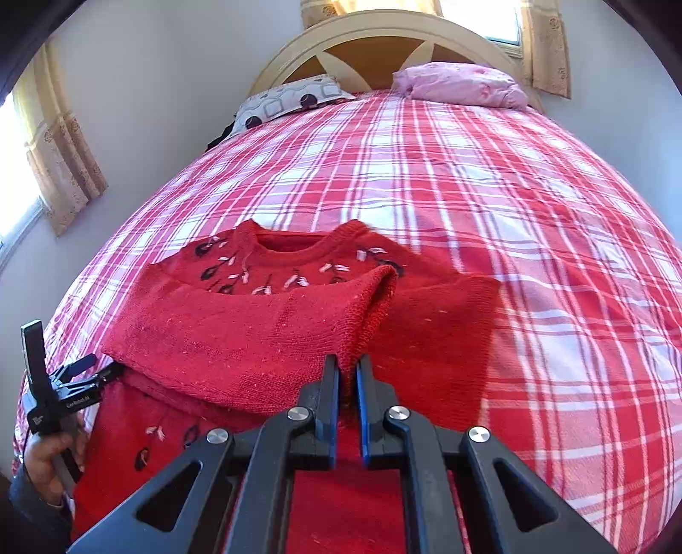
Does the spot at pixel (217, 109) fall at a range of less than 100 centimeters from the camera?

No

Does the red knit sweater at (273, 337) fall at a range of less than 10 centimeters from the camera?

No

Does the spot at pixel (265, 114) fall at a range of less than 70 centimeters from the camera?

No

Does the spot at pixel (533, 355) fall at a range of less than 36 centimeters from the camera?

Yes

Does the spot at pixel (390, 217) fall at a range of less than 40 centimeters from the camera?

Yes

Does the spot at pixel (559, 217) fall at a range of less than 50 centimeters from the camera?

Yes

